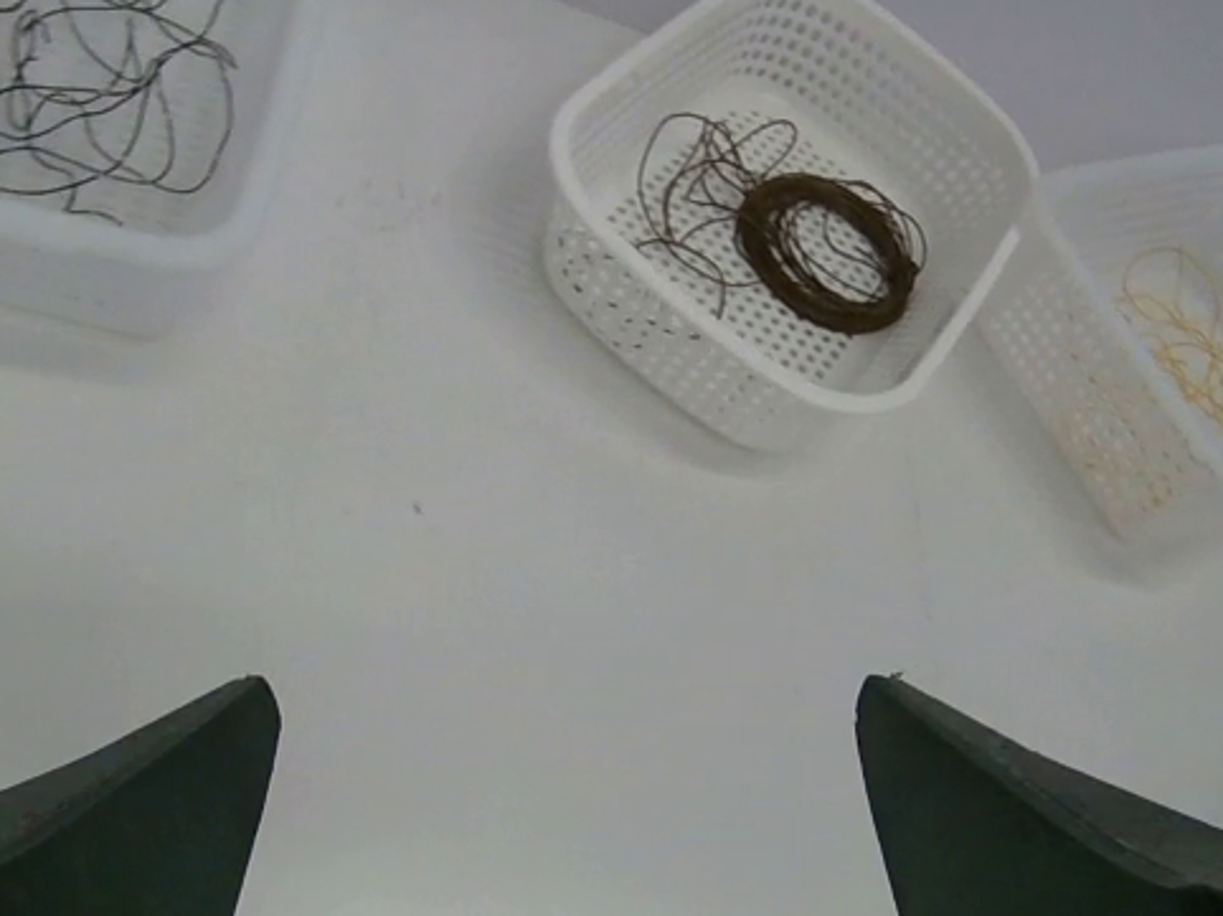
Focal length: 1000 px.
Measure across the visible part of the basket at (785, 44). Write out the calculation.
Actual size ≈ 23.9 cm
Edge pixels: (618, 64), (946, 352)
Size in pixels = √((946 - 618)² + (352 - 64)²) = 436 px
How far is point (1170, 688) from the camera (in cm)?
61.3
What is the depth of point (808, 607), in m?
0.540
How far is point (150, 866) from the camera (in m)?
0.105
